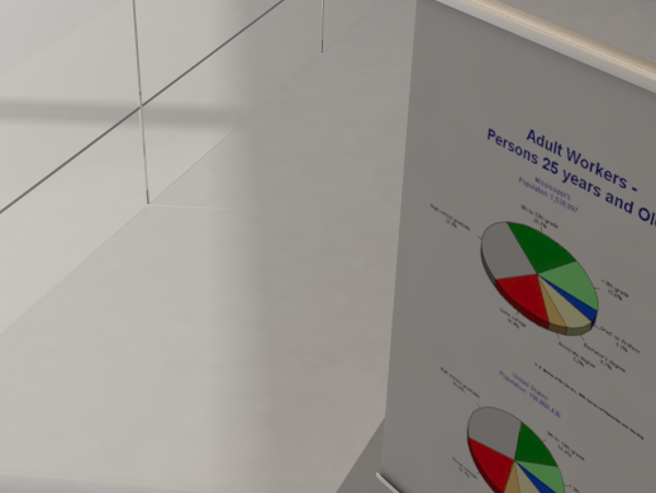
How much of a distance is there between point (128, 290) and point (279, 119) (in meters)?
1.64

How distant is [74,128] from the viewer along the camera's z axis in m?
4.42

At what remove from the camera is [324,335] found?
172 inches

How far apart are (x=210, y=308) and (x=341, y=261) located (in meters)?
0.63

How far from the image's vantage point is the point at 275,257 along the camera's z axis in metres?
4.81

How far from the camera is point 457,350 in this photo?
6.50 ft

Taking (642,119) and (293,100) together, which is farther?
(293,100)

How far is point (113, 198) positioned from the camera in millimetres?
4828

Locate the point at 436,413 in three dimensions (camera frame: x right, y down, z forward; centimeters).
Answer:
(20, 31, 210)

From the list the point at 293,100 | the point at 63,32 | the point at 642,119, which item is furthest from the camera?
the point at 293,100

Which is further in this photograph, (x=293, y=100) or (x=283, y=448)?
(x=293, y=100)

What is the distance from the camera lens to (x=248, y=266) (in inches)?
187

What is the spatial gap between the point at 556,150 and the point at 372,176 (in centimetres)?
376

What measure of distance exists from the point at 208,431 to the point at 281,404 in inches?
11.5

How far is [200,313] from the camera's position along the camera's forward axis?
4.46 m

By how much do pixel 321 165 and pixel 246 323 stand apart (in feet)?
4.25

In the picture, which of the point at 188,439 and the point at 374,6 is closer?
the point at 188,439

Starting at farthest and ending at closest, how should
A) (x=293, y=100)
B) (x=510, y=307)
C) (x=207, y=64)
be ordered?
(x=293, y=100) → (x=207, y=64) → (x=510, y=307)

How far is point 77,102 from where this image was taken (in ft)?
14.4

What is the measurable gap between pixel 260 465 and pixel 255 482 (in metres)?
0.08

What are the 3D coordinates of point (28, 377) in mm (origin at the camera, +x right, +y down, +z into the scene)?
(-1117, 488, 4104)

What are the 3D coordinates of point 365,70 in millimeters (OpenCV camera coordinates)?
(205, -989, 6382)

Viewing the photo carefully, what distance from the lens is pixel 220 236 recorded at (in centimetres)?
493
